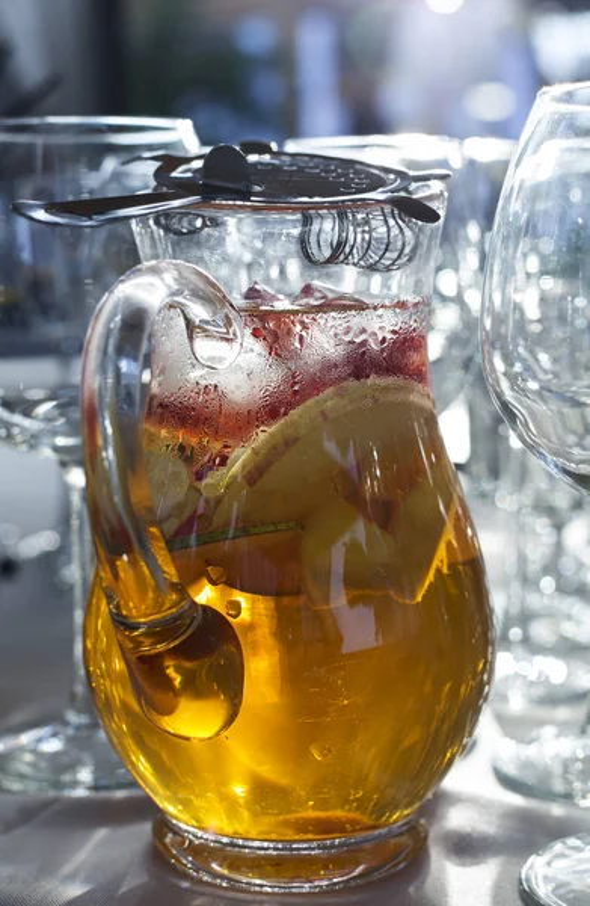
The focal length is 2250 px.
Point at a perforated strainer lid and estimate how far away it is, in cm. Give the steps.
Location: (290, 178)
Edges: (157, 169), (447, 175)
Apparent span = √((447 - 157)² + (175 - 169)²) = 290 px
True span ≈ 9.2 cm
Depth = focal length × true span / apparent span = 2250 × 9.2 / 290 = 71.4 cm
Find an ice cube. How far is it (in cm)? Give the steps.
Location: (326, 296)
Edges: (298, 293), (365, 302)
Apparent span = √((365 - 298)² + (302 - 293)²) = 68 px
True span ≈ 2.2 cm
Depth = focal length × true span / apparent span = 2250 × 2.2 / 68 = 72.8 cm
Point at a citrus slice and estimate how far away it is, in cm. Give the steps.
Location: (319, 450)
Edges: (213, 514), (424, 393)
Apparent span = √((424 - 213)² + (514 - 393)²) = 243 px
True span ≈ 7.6 cm
Depth = focal length × true span / apparent span = 2250 × 7.6 / 243 = 70.4 cm
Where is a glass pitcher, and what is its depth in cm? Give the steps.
Location: (279, 521)
Edges: (261, 153), (298, 890)
Apparent span = √((298 - 261)² + (890 - 153)²) = 738 px
True span ≈ 23.0 cm
Depth = focal length × true span / apparent span = 2250 × 23.0 / 738 = 70.1 cm
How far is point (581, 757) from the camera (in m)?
0.818
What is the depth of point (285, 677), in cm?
68.7
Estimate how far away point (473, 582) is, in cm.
73.1
